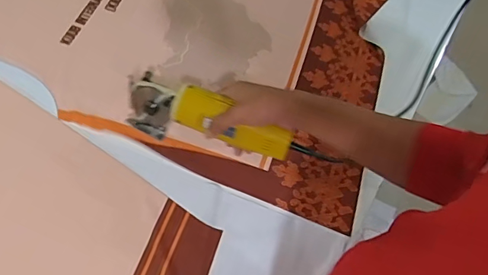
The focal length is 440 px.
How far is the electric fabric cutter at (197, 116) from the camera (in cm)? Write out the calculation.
Edges: (129, 96), (292, 145)
Physical size across the line of sight ≈ 24.5 cm
Size in pixels = √((292 - 129)² + (145 - 96)²) = 170 px
Distance = focal length × physical size / size in pixels = 440 × 24.5 / 170 = 63.4 cm
